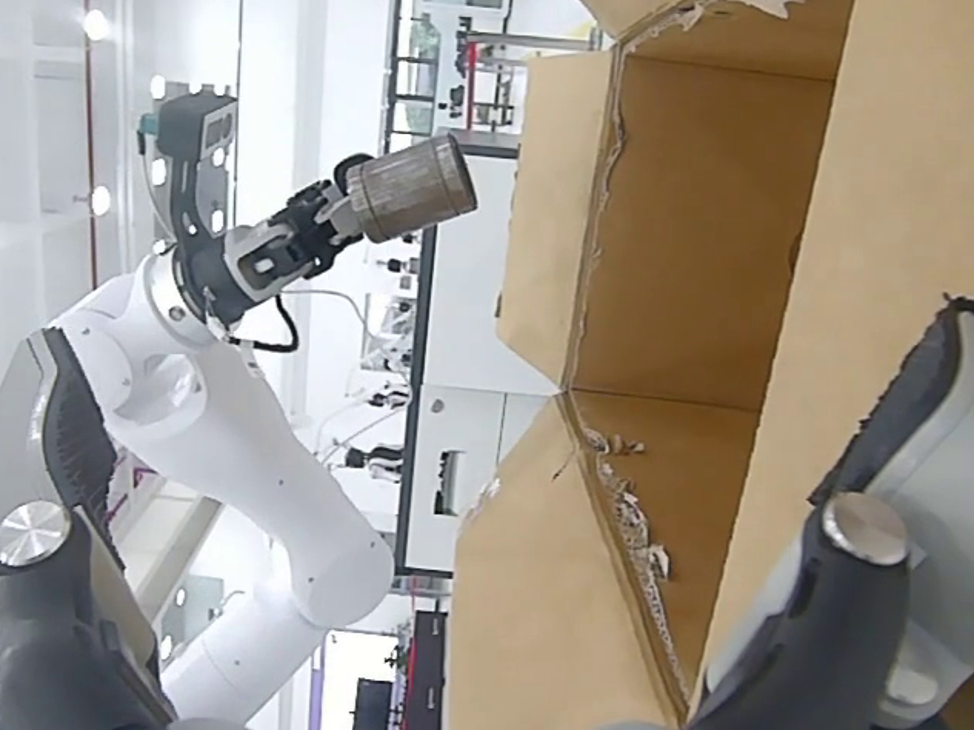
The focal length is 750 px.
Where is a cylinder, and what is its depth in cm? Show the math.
Pixel: (420, 184)
Edges: (356, 210), (466, 168)
Span in pixels = √((466 - 356)² + (210 - 168)²) = 118 px
True span ≈ 7.4 cm
Depth = focal length · true span / span in pixels = 750 · 7.4 / 118 = 47.0 cm
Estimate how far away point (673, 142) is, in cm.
46.3
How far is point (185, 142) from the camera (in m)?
0.49
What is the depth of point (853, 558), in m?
0.07
